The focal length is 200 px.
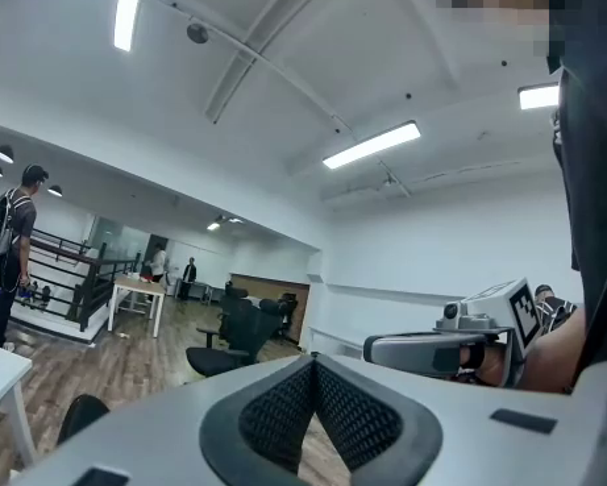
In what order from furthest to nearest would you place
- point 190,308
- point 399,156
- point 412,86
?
point 190,308 > point 399,156 > point 412,86

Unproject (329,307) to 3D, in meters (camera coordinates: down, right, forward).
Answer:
(1.289, 0.523, 3.810)

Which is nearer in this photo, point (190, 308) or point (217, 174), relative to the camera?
point (217, 174)

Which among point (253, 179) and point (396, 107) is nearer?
point (396, 107)

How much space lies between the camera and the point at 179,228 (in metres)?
5.491

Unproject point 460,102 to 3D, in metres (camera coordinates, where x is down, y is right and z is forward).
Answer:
(-1.464, 1.547, 1.461)

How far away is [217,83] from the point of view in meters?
2.090

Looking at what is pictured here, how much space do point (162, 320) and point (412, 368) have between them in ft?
15.959

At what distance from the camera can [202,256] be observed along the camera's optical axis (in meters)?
5.735

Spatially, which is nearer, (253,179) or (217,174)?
(217,174)

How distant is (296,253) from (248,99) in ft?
11.610

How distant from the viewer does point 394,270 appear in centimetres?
297.5

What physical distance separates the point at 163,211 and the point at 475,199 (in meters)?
7.270

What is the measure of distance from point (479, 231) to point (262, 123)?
11.326 ft

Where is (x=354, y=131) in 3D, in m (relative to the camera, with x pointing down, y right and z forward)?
(-1.544, 0.686, 2.509)

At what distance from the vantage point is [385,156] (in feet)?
8.888

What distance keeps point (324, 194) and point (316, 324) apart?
2.709 m

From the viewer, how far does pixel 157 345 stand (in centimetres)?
230.8

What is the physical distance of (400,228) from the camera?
3.085 m

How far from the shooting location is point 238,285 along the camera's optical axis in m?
6.310

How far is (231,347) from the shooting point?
1.897m

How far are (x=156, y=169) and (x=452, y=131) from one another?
12.456 ft

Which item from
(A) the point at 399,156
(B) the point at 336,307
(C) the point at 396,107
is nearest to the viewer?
(C) the point at 396,107
